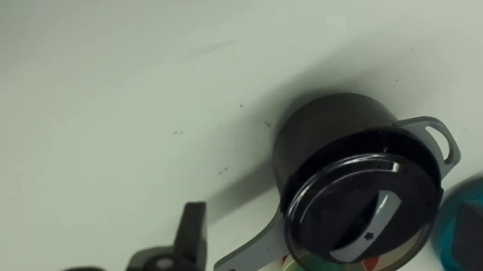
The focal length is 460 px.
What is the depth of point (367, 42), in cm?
36.2
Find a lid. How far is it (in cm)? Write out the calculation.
Position in the image: (363, 208)
Edges: (304, 267), (419, 167)
Span in the image = √((419 - 304)² + (267 - 167)²) = 152 px
Physical span ≈ 11.4 cm
Distance from the camera = focal length · physical span / span in the image = 460 · 11.4 / 152 = 34.5 cm
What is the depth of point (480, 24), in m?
0.36
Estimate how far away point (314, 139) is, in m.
0.32
